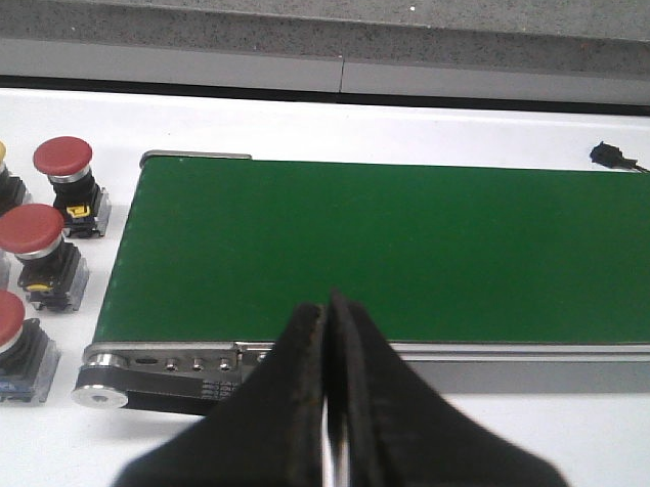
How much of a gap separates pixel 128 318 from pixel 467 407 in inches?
8.71

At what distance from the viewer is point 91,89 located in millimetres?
515

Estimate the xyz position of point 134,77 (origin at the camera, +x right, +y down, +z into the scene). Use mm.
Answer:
(-195, -171, 512)

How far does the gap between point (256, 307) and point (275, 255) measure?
0.040 meters

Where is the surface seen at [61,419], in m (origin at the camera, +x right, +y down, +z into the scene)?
(-0.160, 0.107, 0.314)

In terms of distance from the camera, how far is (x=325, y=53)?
1.614ft

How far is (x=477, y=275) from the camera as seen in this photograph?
32.1 cm

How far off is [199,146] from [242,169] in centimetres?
13.2

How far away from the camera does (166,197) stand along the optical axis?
1.115ft

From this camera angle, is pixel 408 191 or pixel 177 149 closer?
pixel 408 191

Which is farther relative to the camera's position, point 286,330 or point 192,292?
point 192,292

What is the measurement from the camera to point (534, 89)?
1.783ft

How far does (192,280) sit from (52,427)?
12.3 cm

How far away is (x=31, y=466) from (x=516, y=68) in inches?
20.60

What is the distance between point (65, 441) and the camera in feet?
1.006

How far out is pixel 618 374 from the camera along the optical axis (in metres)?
0.353

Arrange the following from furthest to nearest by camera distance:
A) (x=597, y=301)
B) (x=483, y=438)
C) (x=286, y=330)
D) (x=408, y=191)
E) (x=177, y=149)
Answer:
(x=177, y=149) > (x=408, y=191) > (x=597, y=301) > (x=286, y=330) > (x=483, y=438)

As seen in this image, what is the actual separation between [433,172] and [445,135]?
0.160 meters

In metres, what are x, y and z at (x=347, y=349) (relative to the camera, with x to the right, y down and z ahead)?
(0.004, 0.019, 0.092)

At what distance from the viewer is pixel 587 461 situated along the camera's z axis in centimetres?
32.3

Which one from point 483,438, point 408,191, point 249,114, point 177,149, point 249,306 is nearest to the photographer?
point 483,438

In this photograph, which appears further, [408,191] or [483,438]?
[408,191]

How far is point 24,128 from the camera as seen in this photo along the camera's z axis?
47.0cm
